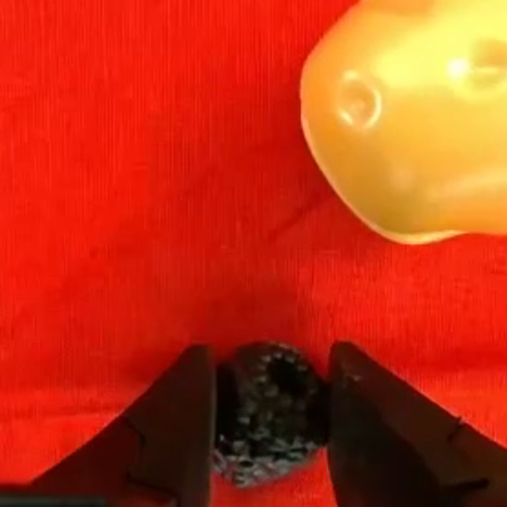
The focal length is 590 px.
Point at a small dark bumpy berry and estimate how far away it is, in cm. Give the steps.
Location: (272, 391)
Endpoints: (270, 343), (270, 480)
Size in the image = 480 − 343 = 137 px
Real size ≈ 2.4 cm
Depth = focal length × real size ÷ size in the image = 590 × 2.4 ÷ 137 = 10.3 cm
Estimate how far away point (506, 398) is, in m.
0.118
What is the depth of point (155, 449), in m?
0.067
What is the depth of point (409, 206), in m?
0.086
